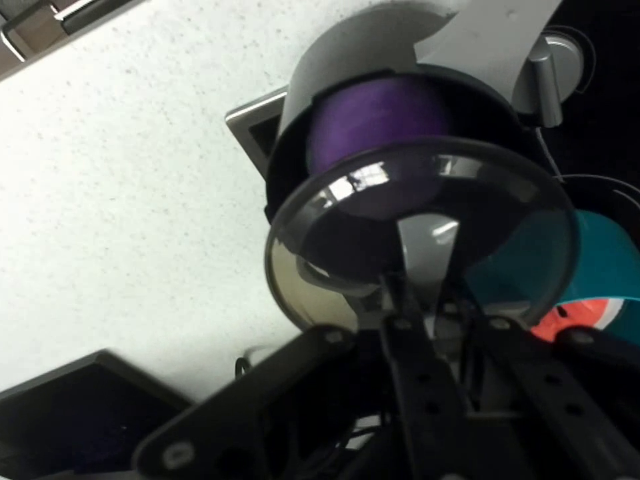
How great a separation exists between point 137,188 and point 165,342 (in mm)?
181

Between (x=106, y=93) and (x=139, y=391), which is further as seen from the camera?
(x=139, y=391)

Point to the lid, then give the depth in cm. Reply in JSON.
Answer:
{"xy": [428, 193], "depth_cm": 15.7}

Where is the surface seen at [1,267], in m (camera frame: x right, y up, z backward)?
(-0.251, -0.022, -0.391)

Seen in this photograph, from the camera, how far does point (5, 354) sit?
481 mm

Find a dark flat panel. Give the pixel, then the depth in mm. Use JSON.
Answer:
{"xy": [55, 420], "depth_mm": 547}

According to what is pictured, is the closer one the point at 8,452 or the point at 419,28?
the point at 419,28

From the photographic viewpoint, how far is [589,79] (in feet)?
0.820

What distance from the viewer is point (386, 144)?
150 millimetres

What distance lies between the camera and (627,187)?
0.295m

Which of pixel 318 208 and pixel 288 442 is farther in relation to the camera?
pixel 318 208

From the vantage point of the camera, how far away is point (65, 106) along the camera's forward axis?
28.6cm

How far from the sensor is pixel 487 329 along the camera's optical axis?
4.90 inches

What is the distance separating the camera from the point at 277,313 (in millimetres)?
412

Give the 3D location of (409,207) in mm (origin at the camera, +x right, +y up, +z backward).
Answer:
(30, 11, -160)

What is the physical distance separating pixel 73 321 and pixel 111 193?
16.8cm

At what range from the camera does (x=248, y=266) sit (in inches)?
14.69

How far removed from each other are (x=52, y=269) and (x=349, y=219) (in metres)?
0.314

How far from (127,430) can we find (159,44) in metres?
0.451
